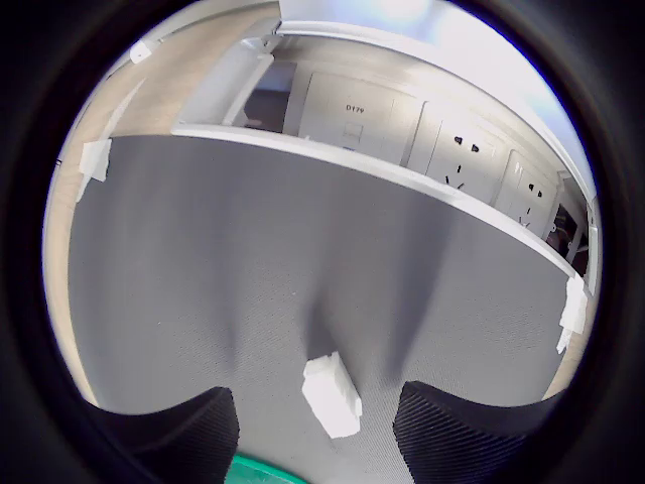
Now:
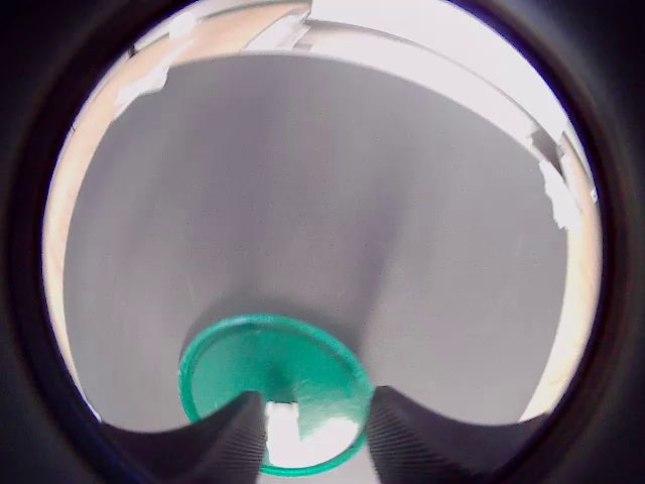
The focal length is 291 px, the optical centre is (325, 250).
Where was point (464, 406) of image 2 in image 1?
out of view
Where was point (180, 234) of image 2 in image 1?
[157, 388]
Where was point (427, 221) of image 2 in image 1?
[384, 420]
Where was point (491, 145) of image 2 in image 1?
[519, 292]
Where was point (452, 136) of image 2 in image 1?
[462, 302]
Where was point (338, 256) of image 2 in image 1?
[287, 440]
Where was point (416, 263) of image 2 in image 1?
[362, 447]
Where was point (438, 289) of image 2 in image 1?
[382, 458]
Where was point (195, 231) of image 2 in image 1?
[166, 391]
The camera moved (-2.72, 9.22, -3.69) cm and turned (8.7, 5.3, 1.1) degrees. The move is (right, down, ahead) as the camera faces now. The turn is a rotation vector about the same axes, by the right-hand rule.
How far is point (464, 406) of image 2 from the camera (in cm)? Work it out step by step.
Match in image 1: out of view, so can't triangulate
Depth by eye ≈ 10.1 cm
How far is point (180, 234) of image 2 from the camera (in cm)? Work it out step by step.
Match in image 1: (157, 388)
Lens distortion: too large to triangulate
Depth by eye ≈ 11.2 cm
